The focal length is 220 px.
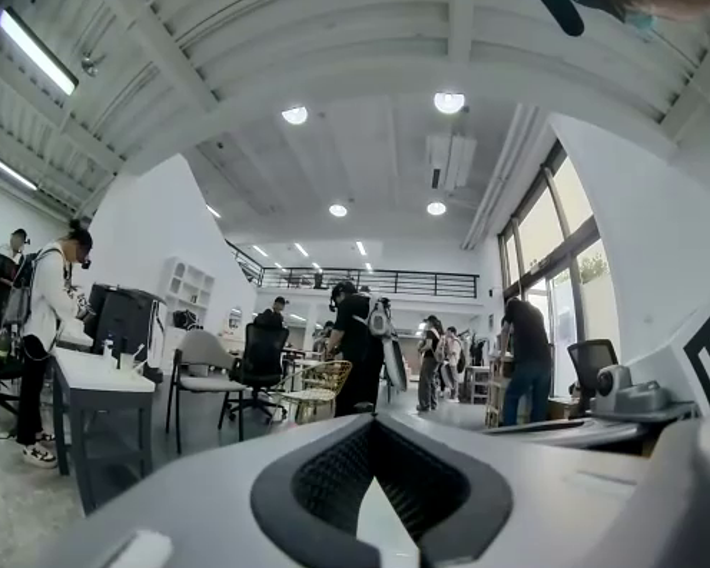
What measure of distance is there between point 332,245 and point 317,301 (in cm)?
204.7

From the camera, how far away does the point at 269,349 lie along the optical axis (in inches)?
90.55

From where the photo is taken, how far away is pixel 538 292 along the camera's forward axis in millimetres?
3334

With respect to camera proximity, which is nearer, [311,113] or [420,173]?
[311,113]

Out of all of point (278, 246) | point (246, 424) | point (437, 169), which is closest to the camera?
point (246, 424)

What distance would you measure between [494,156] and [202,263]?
21.560 feet

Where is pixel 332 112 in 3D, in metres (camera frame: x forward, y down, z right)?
(4.230, -3.858, -0.543)

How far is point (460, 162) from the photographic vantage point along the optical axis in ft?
14.011

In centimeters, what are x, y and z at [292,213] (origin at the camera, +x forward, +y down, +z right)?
(764.5, -255.7, -225.4)

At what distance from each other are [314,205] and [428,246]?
13.651 ft

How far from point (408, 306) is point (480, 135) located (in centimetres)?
468.0

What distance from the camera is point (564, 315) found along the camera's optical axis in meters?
2.495

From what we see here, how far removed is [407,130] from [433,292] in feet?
14.368

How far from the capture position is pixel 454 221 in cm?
642.6

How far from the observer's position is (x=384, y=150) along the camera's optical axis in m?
5.019

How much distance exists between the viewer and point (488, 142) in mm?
3857

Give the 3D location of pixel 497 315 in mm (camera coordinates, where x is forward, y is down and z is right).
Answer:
(4659, 725, 3528)

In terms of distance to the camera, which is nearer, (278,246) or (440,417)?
(440,417)

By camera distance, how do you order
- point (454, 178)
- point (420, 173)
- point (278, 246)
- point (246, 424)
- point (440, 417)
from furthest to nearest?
1. point (278, 246)
2. point (420, 173)
3. point (454, 178)
4. point (440, 417)
5. point (246, 424)

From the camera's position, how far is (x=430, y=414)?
2.713 m

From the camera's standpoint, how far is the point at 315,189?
21.881 ft

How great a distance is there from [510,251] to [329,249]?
18.353ft
